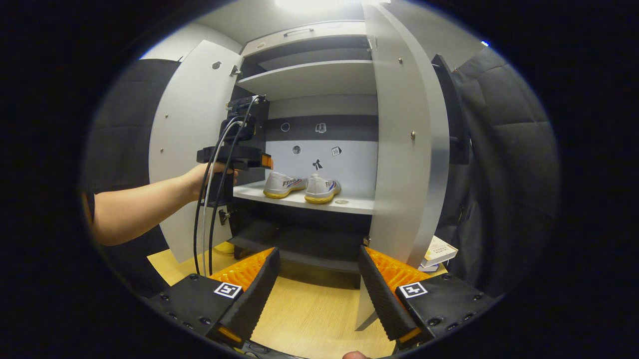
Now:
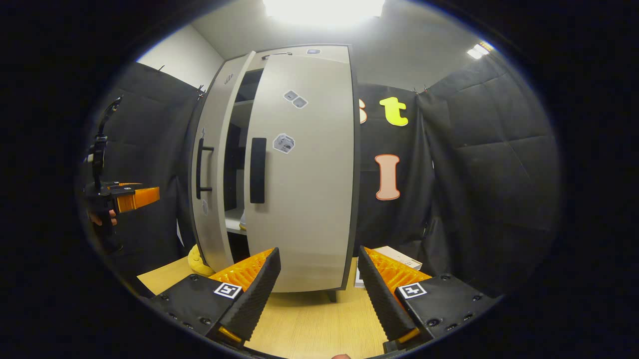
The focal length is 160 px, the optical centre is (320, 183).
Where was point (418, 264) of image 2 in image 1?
[454, 250]
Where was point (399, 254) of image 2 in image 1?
[435, 238]
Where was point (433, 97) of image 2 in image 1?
[463, 77]
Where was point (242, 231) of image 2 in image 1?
[268, 198]
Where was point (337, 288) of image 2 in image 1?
hidden
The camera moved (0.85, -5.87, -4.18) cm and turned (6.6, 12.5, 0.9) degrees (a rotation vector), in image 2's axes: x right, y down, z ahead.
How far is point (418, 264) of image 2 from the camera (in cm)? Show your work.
Match in image 1: (454, 250)
Lens distortion: too large to triangulate
Depth by eye ≈ 54.7 cm
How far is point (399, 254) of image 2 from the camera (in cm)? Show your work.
Match in image 1: (435, 238)
Lens distortion: too large to triangulate
Depth by eye ≈ 69.1 cm
